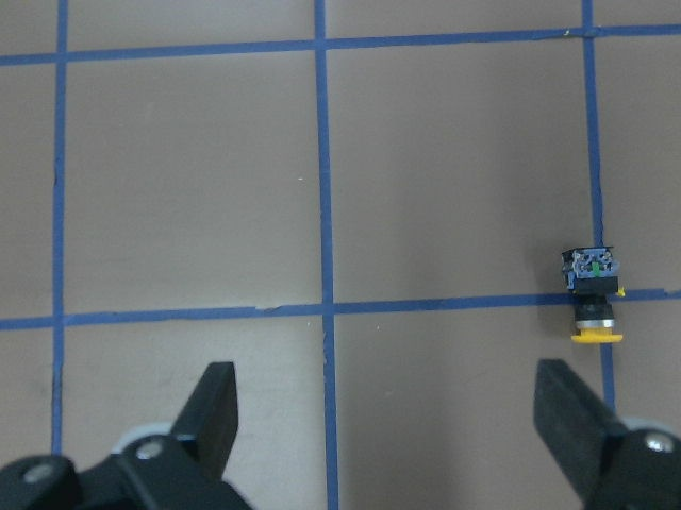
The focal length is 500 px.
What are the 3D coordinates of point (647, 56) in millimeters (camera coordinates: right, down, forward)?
(265, -175, 440)

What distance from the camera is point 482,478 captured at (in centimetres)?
41.8

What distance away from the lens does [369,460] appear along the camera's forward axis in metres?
0.421

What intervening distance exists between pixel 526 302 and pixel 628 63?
0.232 metres

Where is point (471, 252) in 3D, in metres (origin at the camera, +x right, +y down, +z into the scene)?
(0.106, -0.001, 0.431)

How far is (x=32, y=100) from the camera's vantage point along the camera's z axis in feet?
1.456

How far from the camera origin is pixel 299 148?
438mm

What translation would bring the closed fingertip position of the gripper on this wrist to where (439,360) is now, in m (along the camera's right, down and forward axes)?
(0.066, 0.053, 0.266)

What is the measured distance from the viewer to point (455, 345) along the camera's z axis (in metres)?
0.426

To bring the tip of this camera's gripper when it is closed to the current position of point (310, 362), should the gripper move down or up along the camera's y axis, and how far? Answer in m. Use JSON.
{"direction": "down", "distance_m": 0.056}

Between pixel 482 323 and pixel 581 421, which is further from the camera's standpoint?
pixel 482 323

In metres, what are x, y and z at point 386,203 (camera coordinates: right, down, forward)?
(0.033, -0.043, 0.434)

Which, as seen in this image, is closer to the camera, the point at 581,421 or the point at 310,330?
the point at 581,421

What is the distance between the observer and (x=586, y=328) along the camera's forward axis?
40.1 centimetres

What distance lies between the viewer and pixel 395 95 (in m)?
0.440

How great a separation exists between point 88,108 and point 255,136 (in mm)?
152

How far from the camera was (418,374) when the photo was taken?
425mm

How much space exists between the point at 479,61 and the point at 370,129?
0.114 m

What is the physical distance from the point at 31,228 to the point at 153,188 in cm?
11.4

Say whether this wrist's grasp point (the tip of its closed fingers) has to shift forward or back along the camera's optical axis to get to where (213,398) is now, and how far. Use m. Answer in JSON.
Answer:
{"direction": "back", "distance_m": 0.037}

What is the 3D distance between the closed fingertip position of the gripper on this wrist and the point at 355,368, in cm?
27.3

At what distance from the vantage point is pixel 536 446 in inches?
16.53

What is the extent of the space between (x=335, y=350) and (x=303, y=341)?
0.028 metres

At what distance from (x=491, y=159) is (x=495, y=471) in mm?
267
